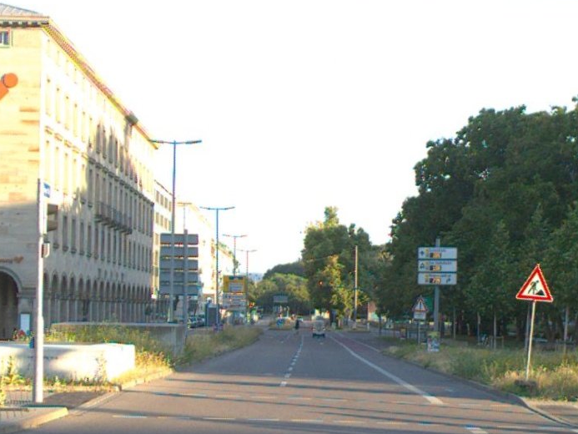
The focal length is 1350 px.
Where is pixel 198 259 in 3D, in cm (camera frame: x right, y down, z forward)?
(-429, 193, 6422)

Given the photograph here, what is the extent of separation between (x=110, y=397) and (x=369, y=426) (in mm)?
5870

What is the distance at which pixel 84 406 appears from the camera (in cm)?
2378

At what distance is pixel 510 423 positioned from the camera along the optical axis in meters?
23.7

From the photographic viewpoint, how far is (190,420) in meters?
21.7

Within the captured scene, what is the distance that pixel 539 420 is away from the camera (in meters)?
24.7

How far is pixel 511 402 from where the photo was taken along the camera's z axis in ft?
96.0

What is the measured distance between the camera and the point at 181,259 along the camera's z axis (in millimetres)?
64091

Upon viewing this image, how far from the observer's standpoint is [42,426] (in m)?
18.8

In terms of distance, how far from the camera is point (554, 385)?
3083 centimetres

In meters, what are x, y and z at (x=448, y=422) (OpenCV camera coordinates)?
(2.77, 3.40, 23.12)

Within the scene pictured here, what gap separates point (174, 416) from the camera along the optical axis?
2244 centimetres

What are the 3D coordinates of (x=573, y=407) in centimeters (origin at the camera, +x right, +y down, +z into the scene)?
(590, 376, 2755)
